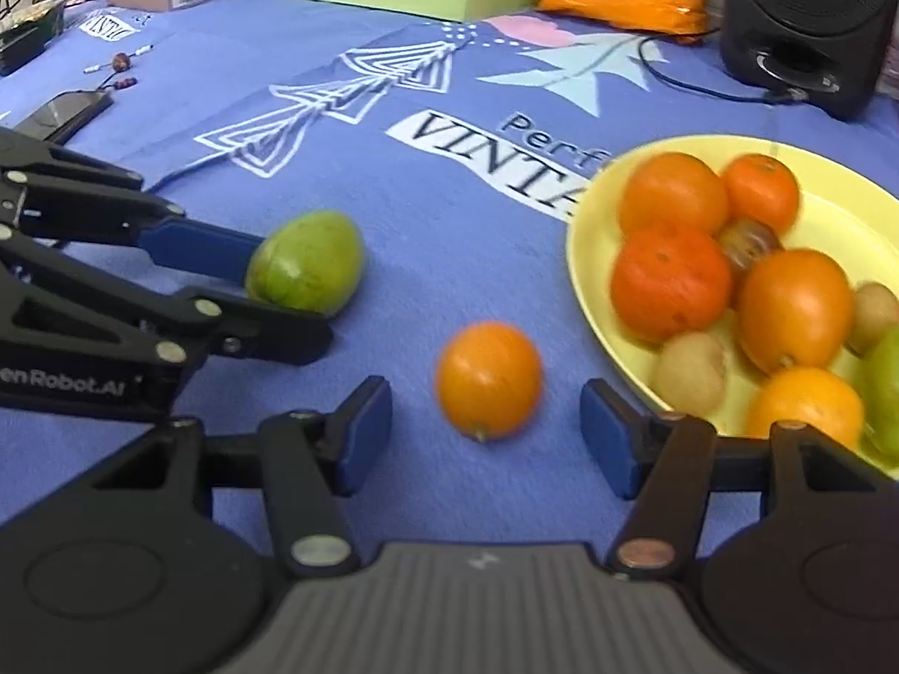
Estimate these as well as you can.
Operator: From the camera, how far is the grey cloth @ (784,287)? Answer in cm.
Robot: No grey cloth in view, so I can't say.
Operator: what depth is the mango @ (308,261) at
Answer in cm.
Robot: 17.4 cm
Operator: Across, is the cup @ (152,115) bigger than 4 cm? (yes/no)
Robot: I'd need a view that shows the cup, and this one doesn't.
